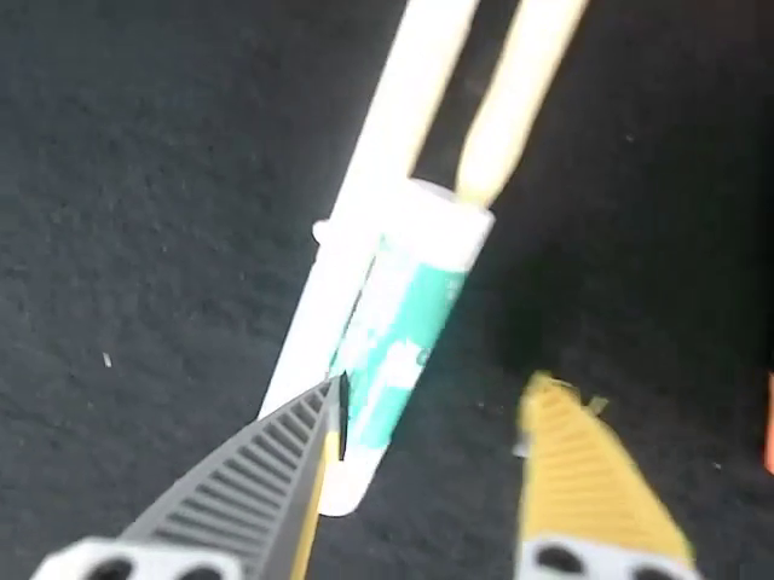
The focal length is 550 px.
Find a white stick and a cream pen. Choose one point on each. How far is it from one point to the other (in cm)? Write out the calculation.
White stick: at (377, 161), depth ≈ 12.0 cm
Cream pen: at (514, 98), depth ≈ 11.3 cm
Difference across the image ≈ 3.0 cm
Depth difference = 12.0 - 11.3 = 0.7 cm
Total distance = √(difference across the image² + depth difference²) = √(3.0² + 0.7²) = 3.1 cm
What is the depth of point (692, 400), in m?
0.133
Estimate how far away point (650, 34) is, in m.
0.106
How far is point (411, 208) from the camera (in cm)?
11.7
